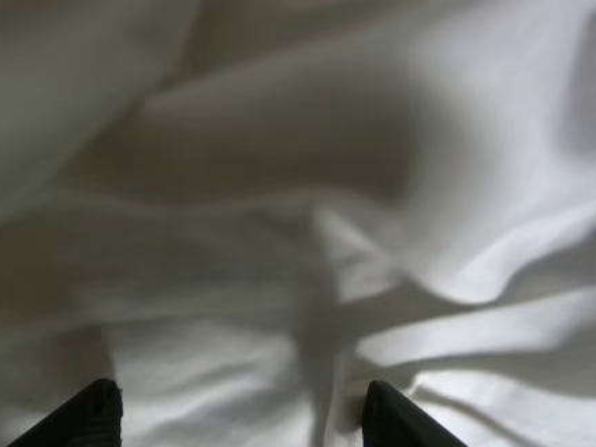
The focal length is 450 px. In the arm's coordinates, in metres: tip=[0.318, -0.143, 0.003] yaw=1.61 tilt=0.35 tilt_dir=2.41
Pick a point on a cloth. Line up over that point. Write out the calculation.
Cloth: pixel (246, 204)
Going straight down, the gripper lands at: (221, 379)
Offset right in the image ≈ 0.006 m
Offset up in the image ≈ 0.042 m
Image right, in the arm's axes = (cos(yaw), sin(yaw)) = (cos(1.61), sin(1.61)) = (-0.039, 0.999)
Image up, in the arm's axes = (-sin(yaw), cos(yaw)) = (-0.999, -0.039)
Move = offset right × image right + offset up × image up = 0.006 × (-0.039, 0.999) + 0.042 × (-0.999, -0.039) = (-0.042, 0.004) m
New position = tip + move = (0.318, -0.143) + (-0.042, 0.004) = (0.276, -0.139) m
Length of the move = √((-0.042)² + 0.004²) = 0.042 m
Lined up already (within 0.02 m)? 0.042 ≥ 0.02, so no
